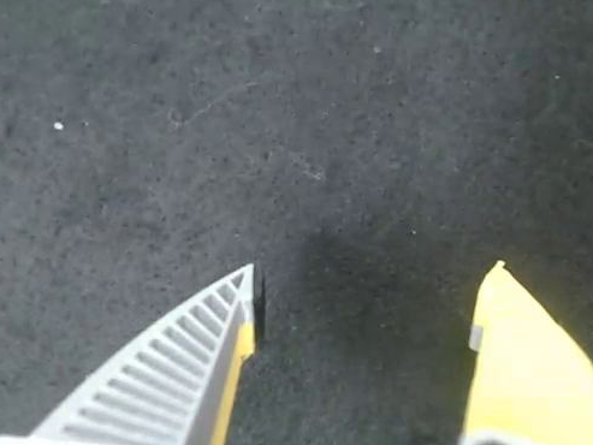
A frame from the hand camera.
Check whether the distance from the camera to the point at 113,52 is below 100 millimetres. Answer in JSON.
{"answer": false}
From the camera, how far is the point at 409,242? Use millimeters. Answer in JSON.
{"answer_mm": 144}
depth from camera for the point at 5,23
Use millimeters. Answer in JSON.
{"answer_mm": 134}
Estimate the camera's range to the point at 202,207. Use millimeters. Answer in JSON.
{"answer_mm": 142}
The point at 405,64 — depth? Use millimeters. Answer in JSON.
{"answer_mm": 137}
